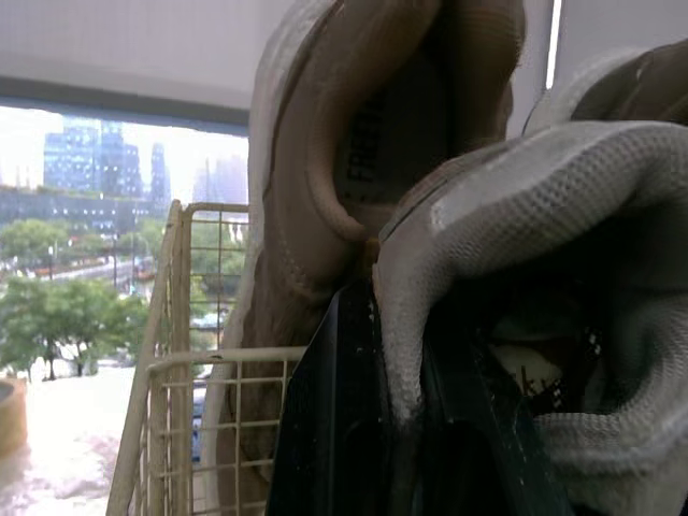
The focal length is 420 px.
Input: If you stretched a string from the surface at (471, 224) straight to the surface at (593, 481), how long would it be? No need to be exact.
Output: 0.04 m.
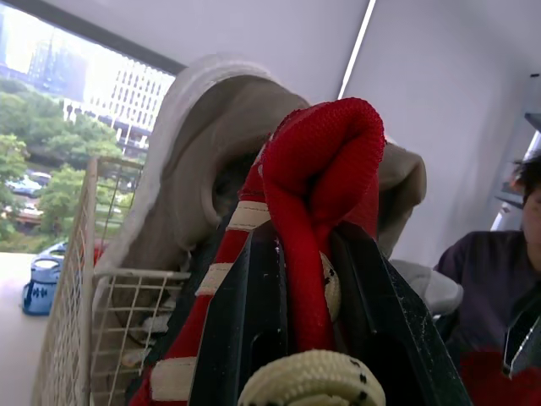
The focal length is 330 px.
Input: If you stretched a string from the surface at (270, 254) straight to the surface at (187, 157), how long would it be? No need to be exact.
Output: 0.09 m.
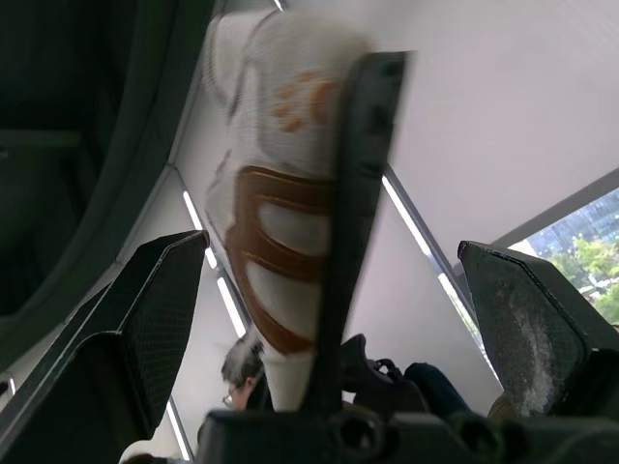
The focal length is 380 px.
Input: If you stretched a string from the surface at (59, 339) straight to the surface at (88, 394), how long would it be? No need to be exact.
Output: 0.01 m.
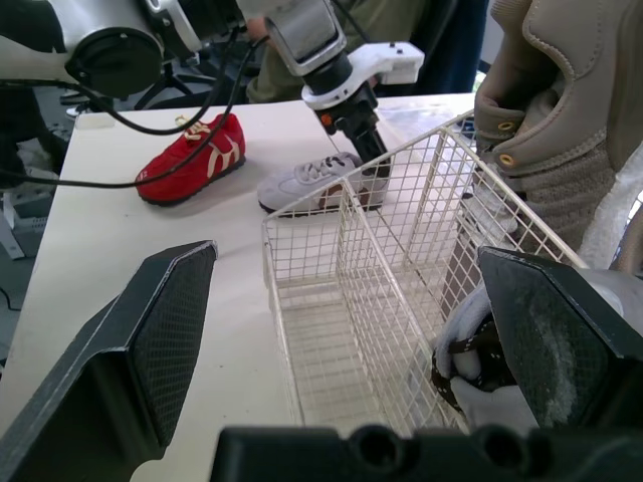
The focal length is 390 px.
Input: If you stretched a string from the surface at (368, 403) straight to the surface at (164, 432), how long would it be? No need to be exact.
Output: 0.24 m.
